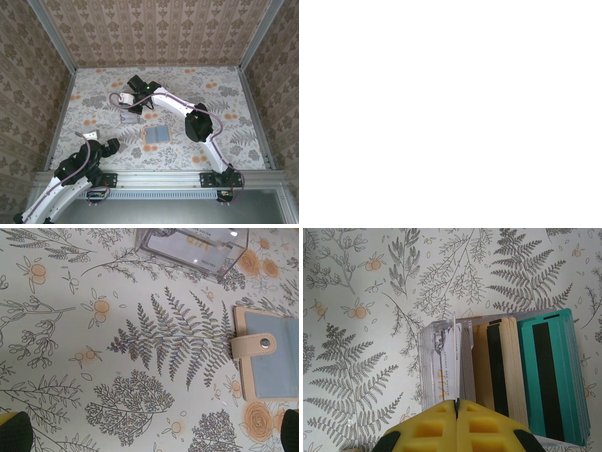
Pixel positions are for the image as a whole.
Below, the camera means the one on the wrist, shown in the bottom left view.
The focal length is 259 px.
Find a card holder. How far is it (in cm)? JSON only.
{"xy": [284, 361], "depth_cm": 28.7}
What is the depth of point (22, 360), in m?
0.182
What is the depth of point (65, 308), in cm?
20.7
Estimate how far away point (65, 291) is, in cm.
21.1
